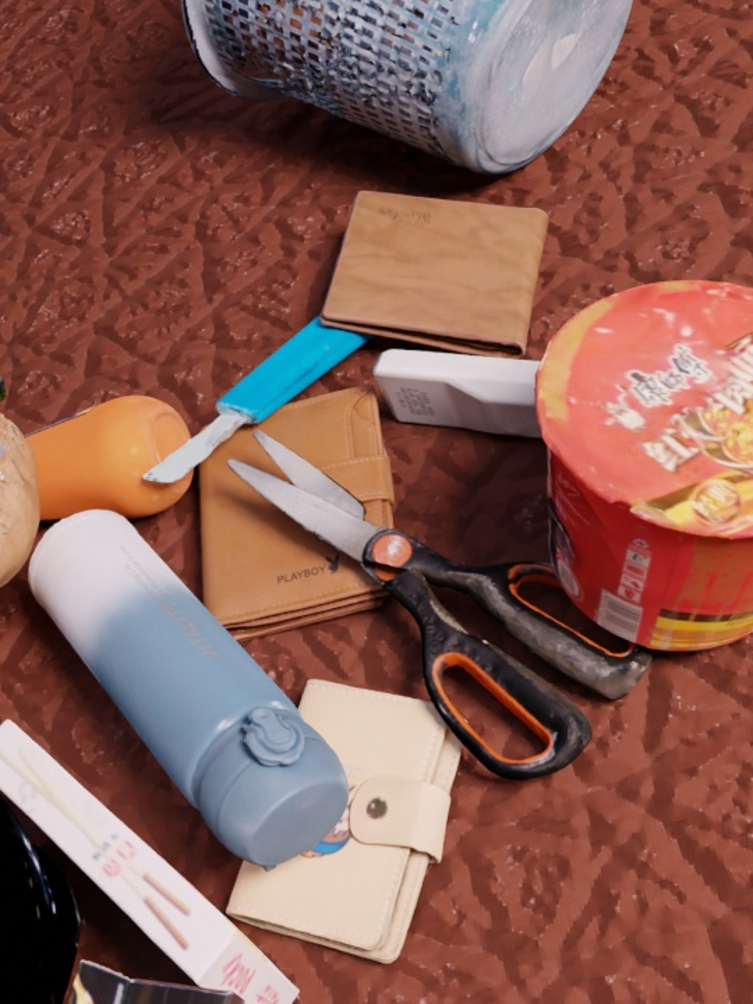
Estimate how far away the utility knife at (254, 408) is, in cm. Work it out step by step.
Edges: (145, 480), (341, 329)
Real size parallel to the image plane ≈ 13.6 cm
Size in the image = √((341 − 145)² + (480 − 329)²) = 247 px
Focal length ≈ 1280 px
Distance from the camera = focal length × real size / size in the image = 1280 × 13.6 / 247 = 70.5 cm
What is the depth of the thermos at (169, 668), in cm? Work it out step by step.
Edges: (57, 522), (314, 848)
Real size parallel to the image plane ≈ 19.4 cm
Size in the image = √((314 − 57)² + (848 − 522)²) = 415 px
Distance from the camera = focal length × real size / size in the image = 1280 × 19.4 / 415 = 59.8 cm
